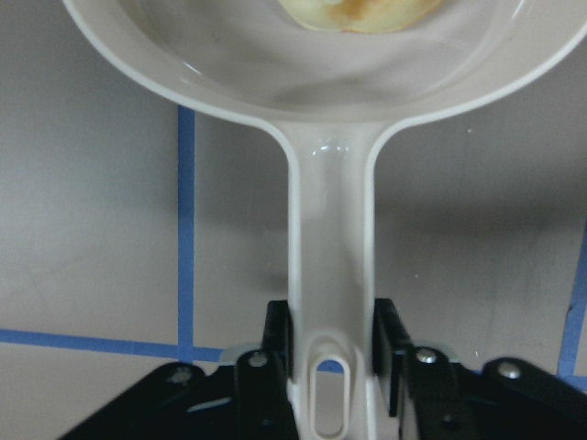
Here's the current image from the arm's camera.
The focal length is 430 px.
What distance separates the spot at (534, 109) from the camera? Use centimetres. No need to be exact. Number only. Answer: 23
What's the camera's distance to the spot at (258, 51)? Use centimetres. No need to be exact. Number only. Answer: 20
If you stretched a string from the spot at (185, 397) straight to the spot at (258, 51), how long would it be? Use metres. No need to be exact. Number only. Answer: 0.16
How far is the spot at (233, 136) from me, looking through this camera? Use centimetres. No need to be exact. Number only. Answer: 25
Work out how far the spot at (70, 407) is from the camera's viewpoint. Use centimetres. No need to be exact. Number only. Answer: 29
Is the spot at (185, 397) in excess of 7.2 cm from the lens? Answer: yes
